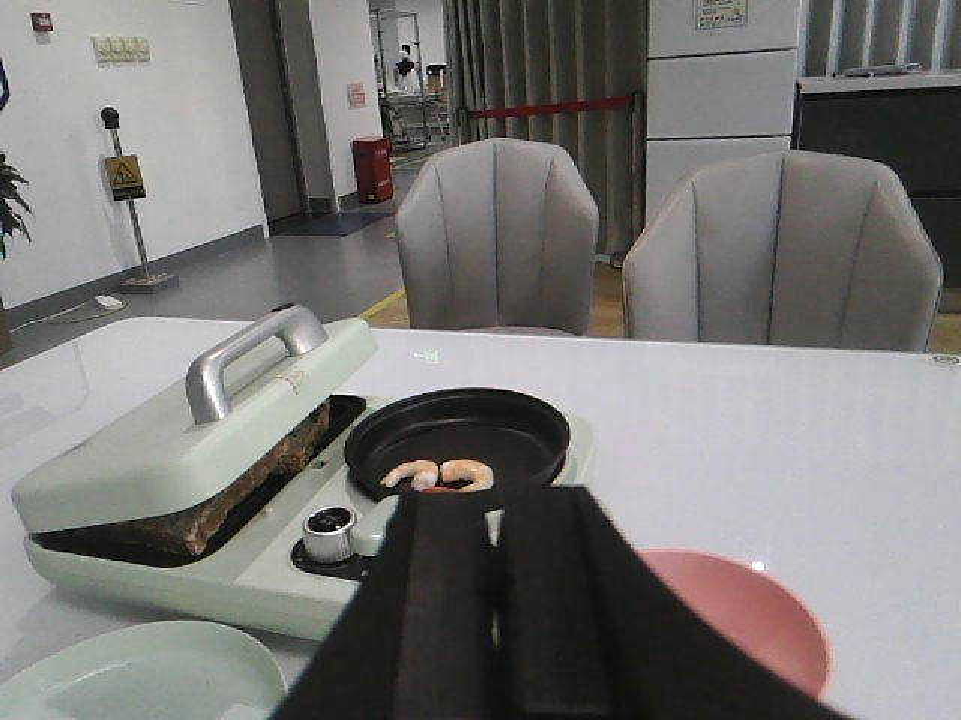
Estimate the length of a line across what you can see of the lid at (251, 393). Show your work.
Real span: about 26.1 cm
Endpoints: (54, 530), (361, 319)
Span in pixels = sqrt((361 - 54)^2 + (530 - 319)^2) = 373 px
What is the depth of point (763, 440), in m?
0.662
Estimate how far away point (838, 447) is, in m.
0.643
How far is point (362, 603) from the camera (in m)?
0.082
